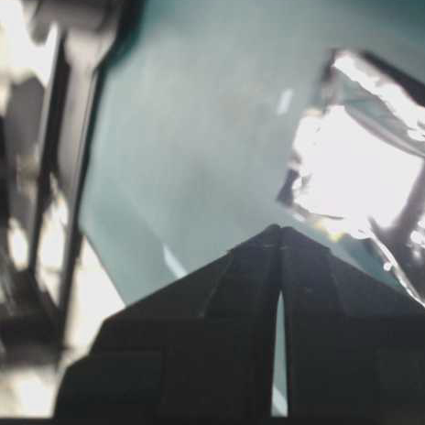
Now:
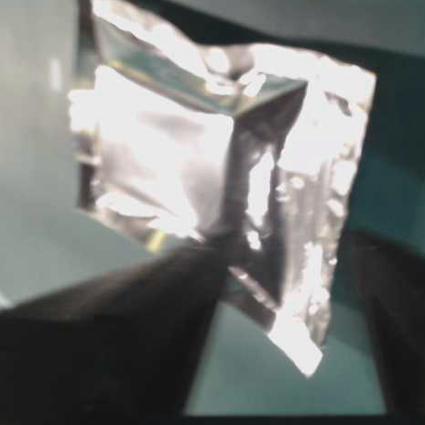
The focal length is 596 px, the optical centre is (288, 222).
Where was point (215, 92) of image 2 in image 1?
[416, 138]
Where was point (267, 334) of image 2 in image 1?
hidden
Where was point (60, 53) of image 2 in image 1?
[295, 87]
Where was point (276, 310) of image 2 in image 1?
[423, 303]
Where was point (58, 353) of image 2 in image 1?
on the gripper
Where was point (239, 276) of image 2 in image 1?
[398, 274]
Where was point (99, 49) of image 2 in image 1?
[334, 92]
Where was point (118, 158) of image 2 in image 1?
[322, 170]
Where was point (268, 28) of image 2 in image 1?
out of view
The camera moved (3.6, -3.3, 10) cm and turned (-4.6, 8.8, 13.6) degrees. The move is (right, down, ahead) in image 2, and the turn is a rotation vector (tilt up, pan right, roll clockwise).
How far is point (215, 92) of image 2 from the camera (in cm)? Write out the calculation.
In image 1: (416, 138)
Lens distortion: small
Without the rotation = (416, 138) rotated by (4.6, -8.8, -13.6) degrees = (296, 74)
Parallax in x = 296 - 215 = 81 px
Pixels from centre = 296 - 288 = 8 px
Depth = (focal length · move right - pixels from centre · move ahead) / parallax = (596 · 3.6 - 8 · 10) / 81 = (2145.6 - 80) / 81 = 2065.6 / 81 = 25.5 cm
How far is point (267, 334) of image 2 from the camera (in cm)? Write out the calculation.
In image 1: hidden, so can't triangulate
Depth by eye ≈ 27.7 cm
